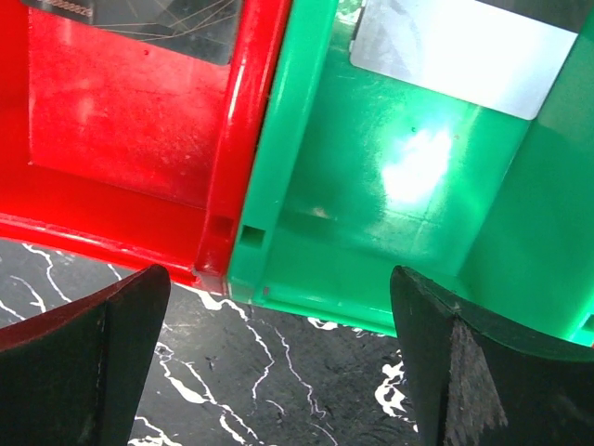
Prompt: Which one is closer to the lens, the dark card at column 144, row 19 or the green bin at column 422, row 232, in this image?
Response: Out of the dark card at column 144, row 19 and the green bin at column 422, row 232, closest to the camera is the dark card.

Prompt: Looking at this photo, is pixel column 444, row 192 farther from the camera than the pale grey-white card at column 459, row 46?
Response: Yep

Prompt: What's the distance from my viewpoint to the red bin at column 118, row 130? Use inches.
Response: Looking through the camera, the red bin at column 118, row 130 is about 7 inches away.

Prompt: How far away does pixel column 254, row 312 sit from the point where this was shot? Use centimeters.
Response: The camera sees pixel column 254, row 312 at a depth of 22 centimeters.

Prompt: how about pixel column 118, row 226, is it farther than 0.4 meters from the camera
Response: Nope

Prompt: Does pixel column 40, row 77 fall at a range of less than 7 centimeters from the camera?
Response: Nope

